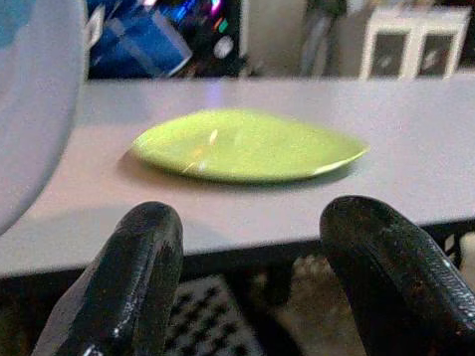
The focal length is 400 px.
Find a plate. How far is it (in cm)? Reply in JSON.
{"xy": [270, 138], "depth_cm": 46.7}
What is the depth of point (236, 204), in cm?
31.0
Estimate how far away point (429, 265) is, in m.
0.066
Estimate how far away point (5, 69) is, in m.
0.154
